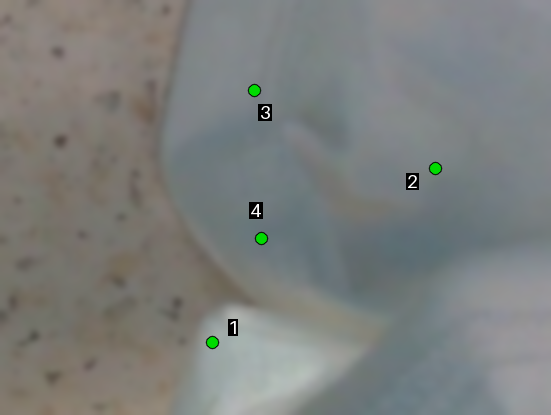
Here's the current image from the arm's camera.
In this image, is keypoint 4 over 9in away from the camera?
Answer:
nope
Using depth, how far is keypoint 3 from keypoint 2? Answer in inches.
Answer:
1.3in
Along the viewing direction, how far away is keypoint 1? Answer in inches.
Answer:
4.7in
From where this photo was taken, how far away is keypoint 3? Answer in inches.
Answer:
4.9in
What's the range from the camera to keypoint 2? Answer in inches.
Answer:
5.3in
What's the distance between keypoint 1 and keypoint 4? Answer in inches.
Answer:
0.7in
